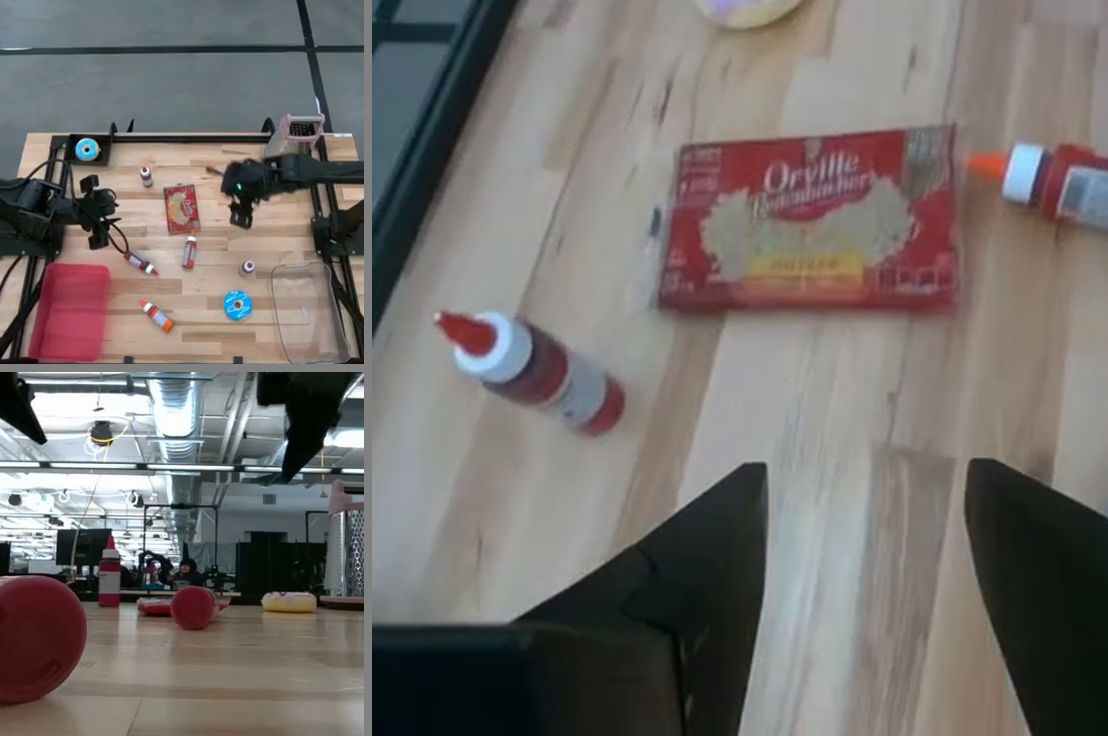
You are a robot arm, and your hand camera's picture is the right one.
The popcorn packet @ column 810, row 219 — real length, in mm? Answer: Roughly 158 millimetres.
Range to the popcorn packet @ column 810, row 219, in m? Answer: I'd estimate 0.353 metres.
